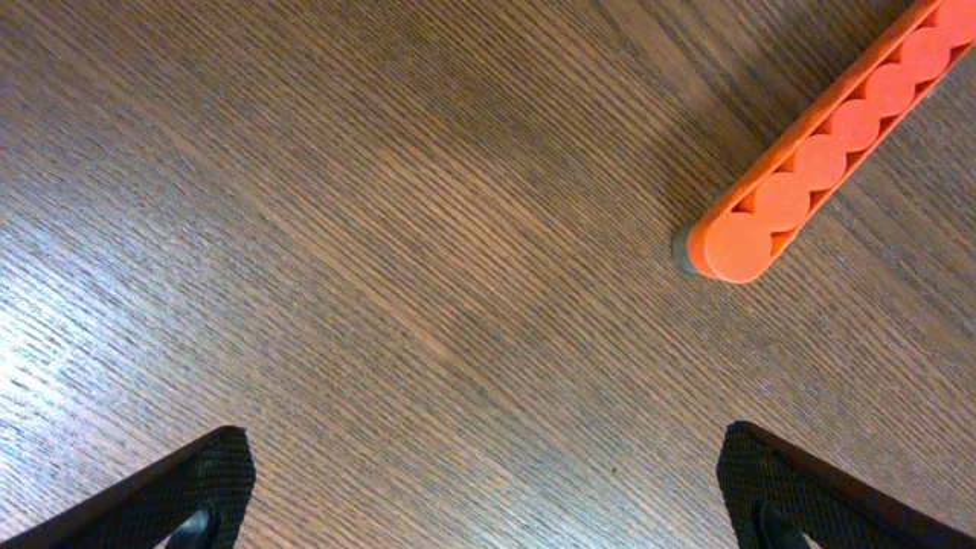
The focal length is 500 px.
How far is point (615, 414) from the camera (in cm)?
15.0
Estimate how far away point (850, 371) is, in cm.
15.5
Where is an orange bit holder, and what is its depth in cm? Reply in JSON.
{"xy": [729, 246], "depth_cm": 12.6}
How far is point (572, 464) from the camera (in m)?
0.15
